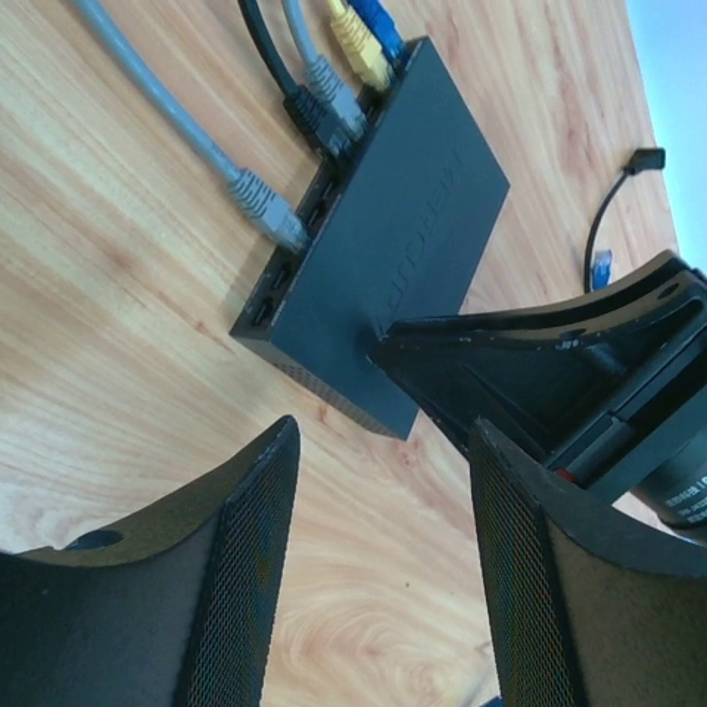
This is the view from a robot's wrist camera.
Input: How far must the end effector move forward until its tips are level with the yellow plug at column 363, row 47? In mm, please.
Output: 171
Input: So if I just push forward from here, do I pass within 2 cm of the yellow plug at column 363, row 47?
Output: No
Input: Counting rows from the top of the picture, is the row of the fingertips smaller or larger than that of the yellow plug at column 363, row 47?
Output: Larger
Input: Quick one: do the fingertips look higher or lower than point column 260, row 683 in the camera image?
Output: Higher
